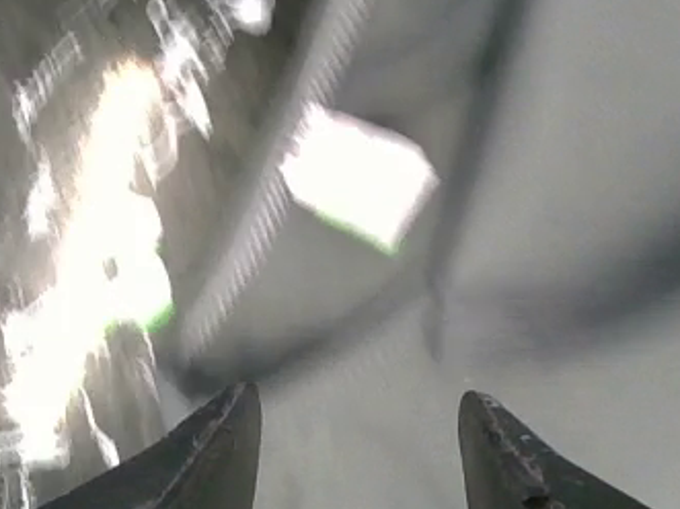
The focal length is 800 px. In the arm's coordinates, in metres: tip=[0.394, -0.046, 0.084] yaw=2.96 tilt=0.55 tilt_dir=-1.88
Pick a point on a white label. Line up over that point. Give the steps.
White label: pixel (350, 171)
Spot straight below the gripper: (339, 293)
Offset right in the image ≈ 0.002 m
Offset up in the image ≈ 0.033 m
Image right, in the arm's axes = (cos(yaw), sin(yaw)) = (cos(2.96), sin(2.96)) = (-0.984, 0.181)
Image up, in the arm's axes = (-sin(yaw), cos(yaw)) = (-0.181, -0.984)
Move = offset right · image right + offset up · image up = 0.002 · (-0.984, 0.181) + 0.033 · (-0.181, -0.984) = (-0.008, -0.032) m
Target = tip + move = (0.394, -0.046) + (-0.008, -0.032) = (0.386, -0.078) m
Length of the move = √((-0.008)² + (-0.032)²) = 0.033 m
Lined up already (within 0.02 m)? 0.033 ≥ 0.02, so no
